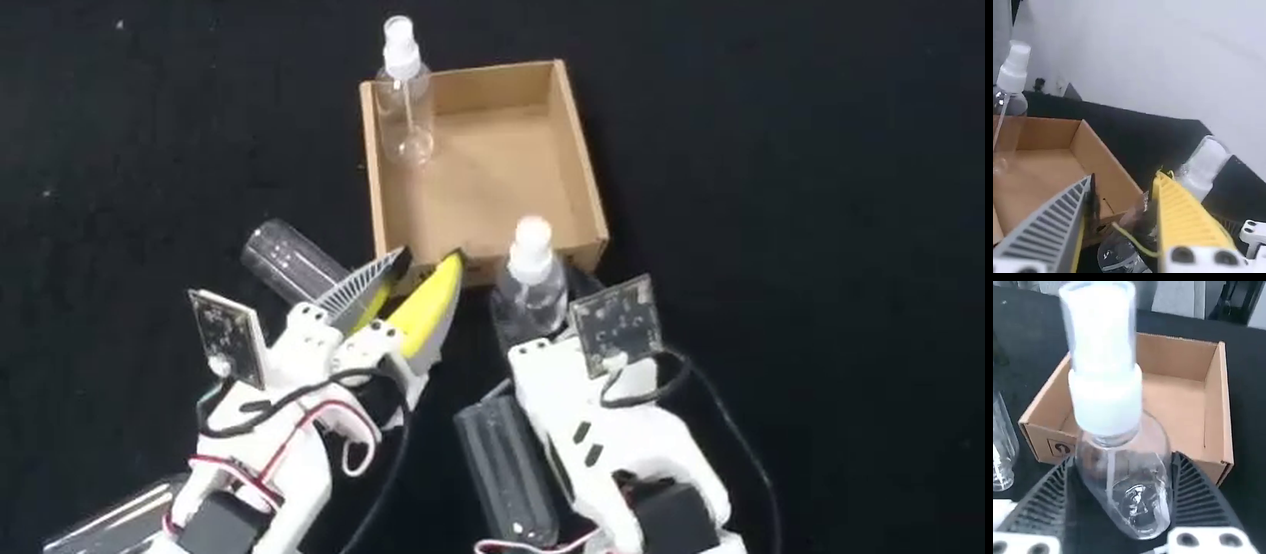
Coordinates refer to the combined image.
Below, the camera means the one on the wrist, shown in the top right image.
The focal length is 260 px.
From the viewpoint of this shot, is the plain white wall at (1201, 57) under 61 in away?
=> Yes
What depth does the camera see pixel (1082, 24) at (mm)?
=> 1300 mm
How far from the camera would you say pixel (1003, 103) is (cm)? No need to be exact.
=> 24 cm
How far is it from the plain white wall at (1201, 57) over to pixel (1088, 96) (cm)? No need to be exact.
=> 65 cm
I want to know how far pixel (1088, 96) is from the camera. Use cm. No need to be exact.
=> 129 cm
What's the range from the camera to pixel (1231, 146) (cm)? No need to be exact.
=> 74 cm
